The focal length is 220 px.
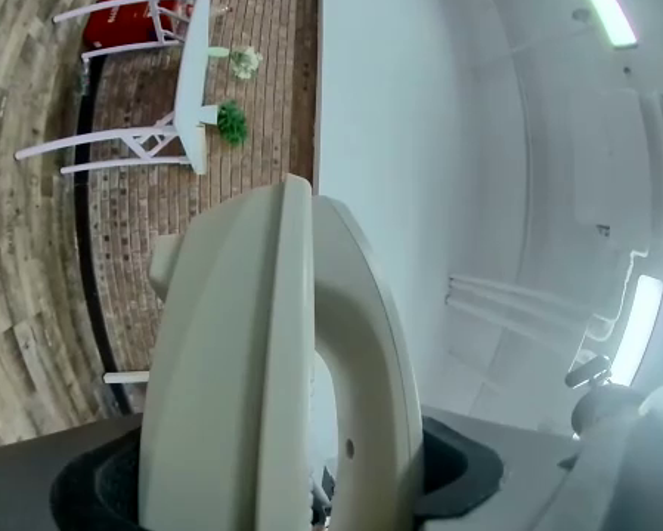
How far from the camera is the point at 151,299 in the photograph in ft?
3.39

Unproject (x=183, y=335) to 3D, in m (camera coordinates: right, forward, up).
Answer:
(-0.048, 0.060, -0.022)

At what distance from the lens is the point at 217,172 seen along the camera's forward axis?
113.3 centimetres

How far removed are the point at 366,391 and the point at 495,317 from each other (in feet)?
6.48

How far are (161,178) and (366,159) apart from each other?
122.1 centimetres

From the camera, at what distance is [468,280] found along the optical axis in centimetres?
178.2

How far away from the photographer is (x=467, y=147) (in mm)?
1833

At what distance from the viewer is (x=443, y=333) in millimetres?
2080

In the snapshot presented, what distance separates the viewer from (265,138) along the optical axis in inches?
48.44

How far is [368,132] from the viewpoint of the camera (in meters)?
1.38

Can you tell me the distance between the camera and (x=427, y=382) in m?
2.16

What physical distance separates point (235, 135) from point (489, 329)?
2411 millimetres

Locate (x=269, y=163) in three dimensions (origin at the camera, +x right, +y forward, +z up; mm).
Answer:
(-351, 1265, 620)

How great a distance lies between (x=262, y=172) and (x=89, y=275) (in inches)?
47.52

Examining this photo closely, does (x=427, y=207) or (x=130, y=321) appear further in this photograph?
(x=427, y=207)

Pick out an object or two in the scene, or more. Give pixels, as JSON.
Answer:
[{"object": "small table", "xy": [195, 79]}, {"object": "handset", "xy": [262, 423]}]

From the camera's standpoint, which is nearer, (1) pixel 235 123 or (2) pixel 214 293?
(2) pixel 214 293

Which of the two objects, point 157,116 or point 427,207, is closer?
point 157,116
